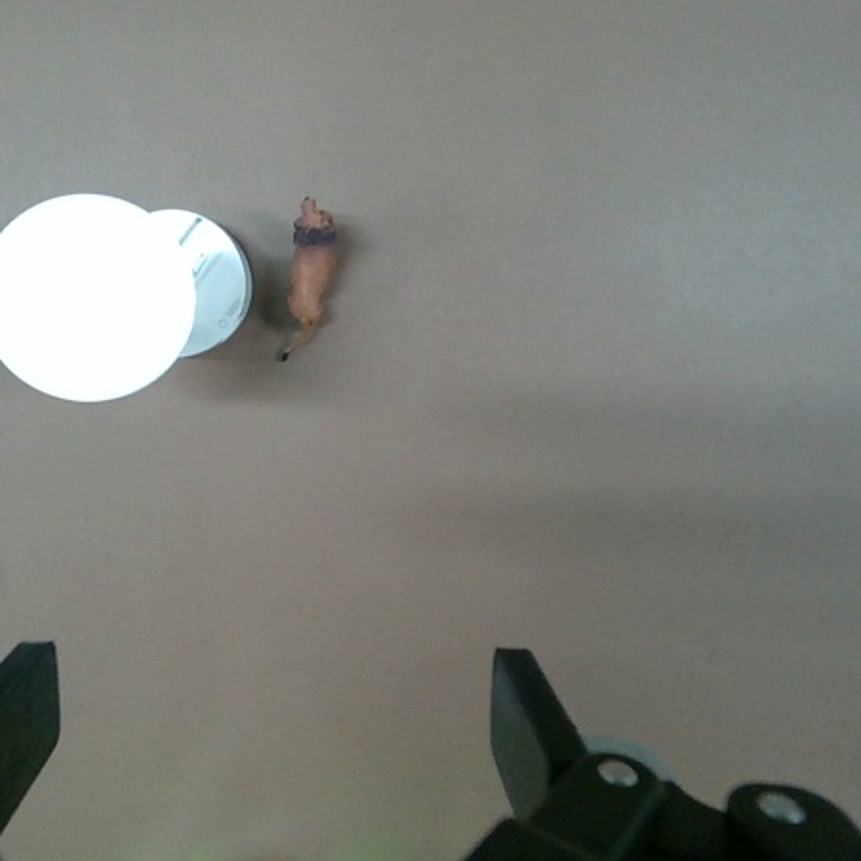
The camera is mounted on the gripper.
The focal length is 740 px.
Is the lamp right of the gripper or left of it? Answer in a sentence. To reach the lamp, the hand has to go left.
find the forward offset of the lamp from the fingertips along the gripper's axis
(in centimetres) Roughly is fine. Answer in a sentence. Along the gripper's pointing direction, the lamp lies ahead of the fingertips by 25 centimeters.
